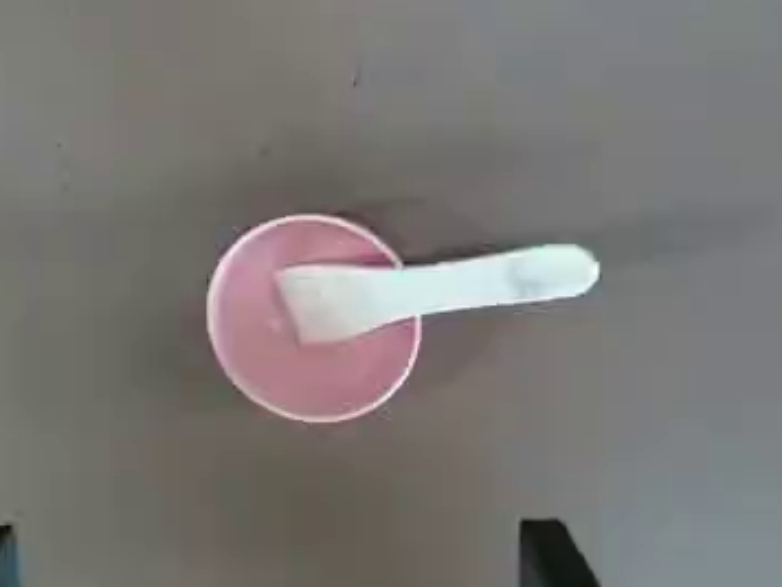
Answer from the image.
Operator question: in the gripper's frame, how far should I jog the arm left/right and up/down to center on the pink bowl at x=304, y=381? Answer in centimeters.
Left by 0.4 centimeters and down by 7.3 centimeters

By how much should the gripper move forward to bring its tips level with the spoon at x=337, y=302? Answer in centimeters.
34.5 centimeters

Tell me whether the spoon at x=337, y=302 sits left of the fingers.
Nope

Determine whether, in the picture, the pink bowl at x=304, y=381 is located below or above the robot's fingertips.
Above

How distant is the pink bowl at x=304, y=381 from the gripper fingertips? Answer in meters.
0.342 meters

